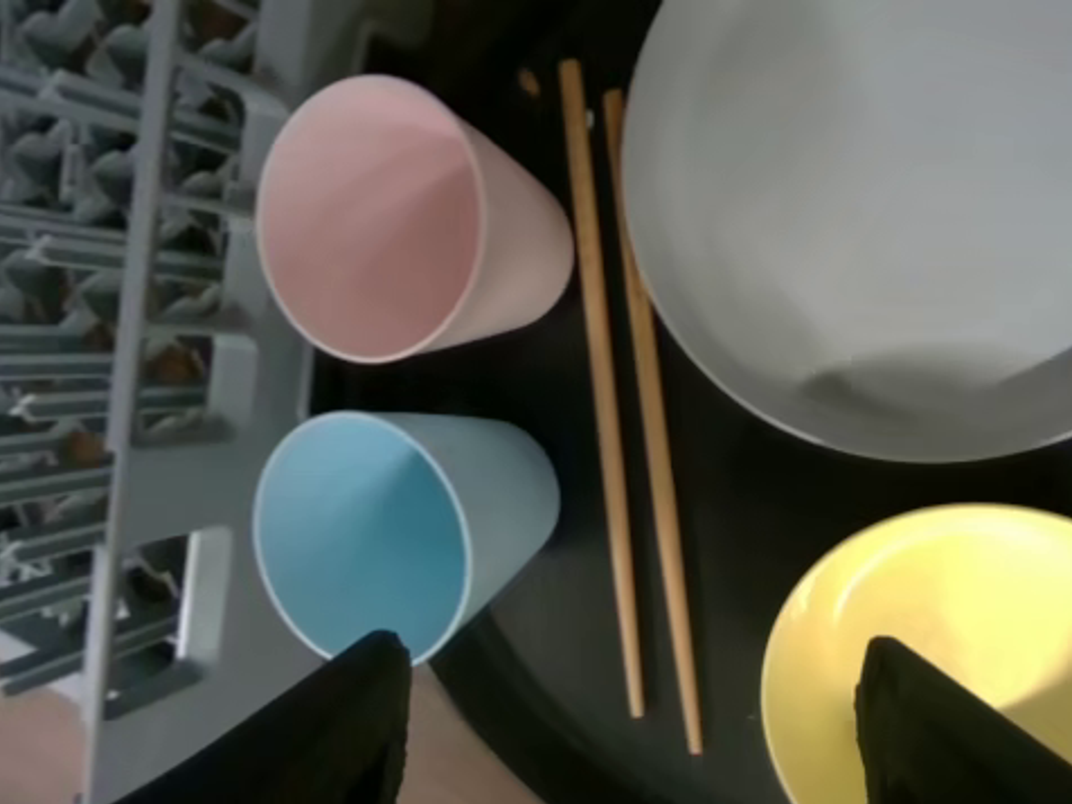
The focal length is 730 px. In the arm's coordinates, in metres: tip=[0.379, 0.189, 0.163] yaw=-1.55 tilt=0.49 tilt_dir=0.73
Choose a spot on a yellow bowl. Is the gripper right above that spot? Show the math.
Yellow bowl: pixel (1037, 609)
Where the gripper would land: (789, 476)
Offset right in the picture ≈ 0.078 m
Offset up in the picture ≈ -0.038 m
Picture right, in the arm's axes = (cos(yaw), sin(yaw)) = (cos(-1.55), sin(-1.55)) = (0.021, -1.000)
Picture up, in the arm's axes = (-sin(yaw), cos(yaw)) = (1.000, 0.021)
Move = offset right * picture right + offset up * picture up = 0.078 * (0.021, -1.000) + (-0.038) * (1.000, 0.021) = (-0.036, -0.079) m
Target = tip + move = (0.379, 0.189) + (-0.036, -0.079) = (0.343, 0.110) m
Distance to move = sqrt((-0.036)^2 + (-0.079)^2) = 0.087 m
Lined up (within 0.02 m)? 0.087 >= 0.02, so no
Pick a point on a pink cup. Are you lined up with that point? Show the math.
Pink cup: pixel (417, 251)
Where the gripper would land: (789, 476)
Offset right in the picture ≈ -0.119 m
Offset up in the picture ≈ 0.076 m
Picture right, in the arm's axes = (cos(yaw), sin(yaw)) = (cos(-1.55), sin(-1.55)) = (0.021, -1.000)
Picture up, in the arm's axes = (-sin(yaw), cos(yaw)) = (1.000, 0.021)
Move = offset right * picture right + offset up * picture up = -0.119 * (0.021, -1.000) + 0.076 * (1.000, 0.021) = (0.074, 0.121) m
Target = tip + move = (0.379, 0.189) + (0.074, 0.121) = (0.453, 0.310) m
Distance to move = sqrt(0.074^2 + 0.121^2) = 0.142 m
Lined up (within 0.02 m)? 0.142 >= 0.02, so no
